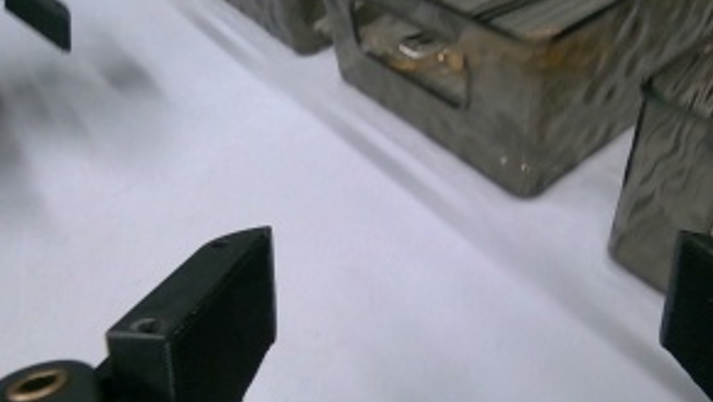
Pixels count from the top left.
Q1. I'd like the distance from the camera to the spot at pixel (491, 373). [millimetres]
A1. About 175 mm

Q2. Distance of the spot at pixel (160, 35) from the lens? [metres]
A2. About 0.403 m

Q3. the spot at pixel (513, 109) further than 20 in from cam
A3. No

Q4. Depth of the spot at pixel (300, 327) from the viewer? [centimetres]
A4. About 20.3 cm

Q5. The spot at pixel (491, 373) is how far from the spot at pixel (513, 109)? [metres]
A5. About 0.099 m

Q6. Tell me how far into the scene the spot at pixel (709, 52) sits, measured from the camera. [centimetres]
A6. About 16.8 cm

